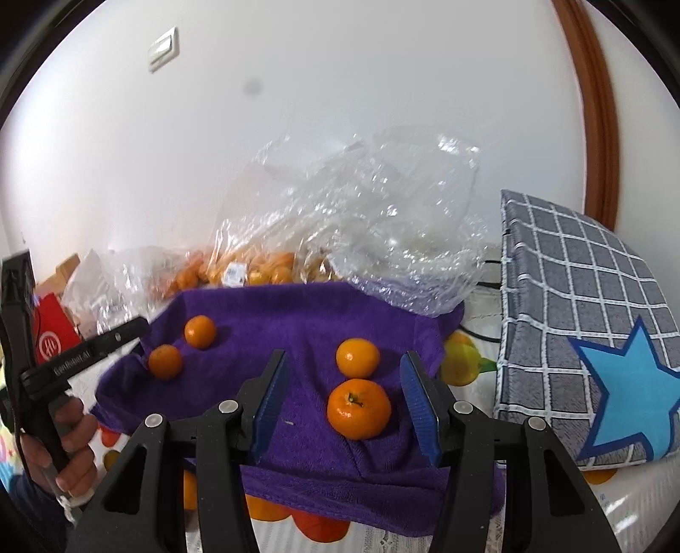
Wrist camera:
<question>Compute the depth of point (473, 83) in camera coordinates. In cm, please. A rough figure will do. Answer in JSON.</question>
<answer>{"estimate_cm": 28}</answer>
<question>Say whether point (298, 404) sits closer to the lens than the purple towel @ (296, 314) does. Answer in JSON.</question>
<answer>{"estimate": true}</answer>
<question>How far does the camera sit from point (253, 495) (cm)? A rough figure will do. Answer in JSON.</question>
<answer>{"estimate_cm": 13}</answer>
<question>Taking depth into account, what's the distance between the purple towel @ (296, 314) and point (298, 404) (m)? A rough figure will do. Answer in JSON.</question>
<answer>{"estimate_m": 0.12}</answer>
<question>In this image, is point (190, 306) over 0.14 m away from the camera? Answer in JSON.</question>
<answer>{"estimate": true}</answer>
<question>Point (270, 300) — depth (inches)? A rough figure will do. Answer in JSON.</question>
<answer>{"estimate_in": 12}</answer>
